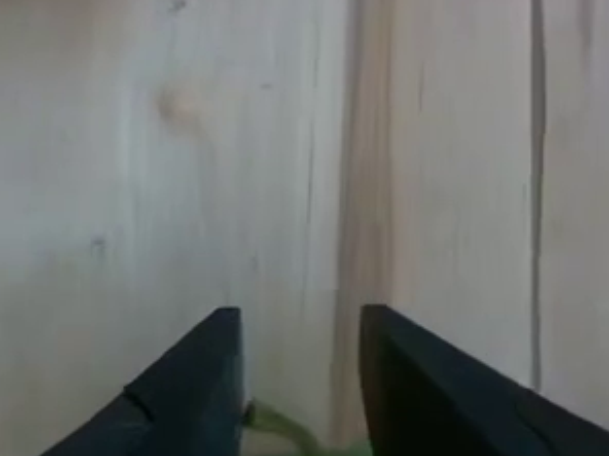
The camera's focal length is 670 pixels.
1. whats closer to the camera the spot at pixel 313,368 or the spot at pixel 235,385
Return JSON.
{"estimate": "spot at pixel 235,385"}
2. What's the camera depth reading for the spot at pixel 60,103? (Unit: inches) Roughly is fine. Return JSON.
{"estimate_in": 5}
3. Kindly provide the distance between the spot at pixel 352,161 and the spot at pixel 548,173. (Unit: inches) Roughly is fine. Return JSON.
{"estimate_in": 2}
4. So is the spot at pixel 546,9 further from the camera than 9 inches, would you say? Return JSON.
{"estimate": false}
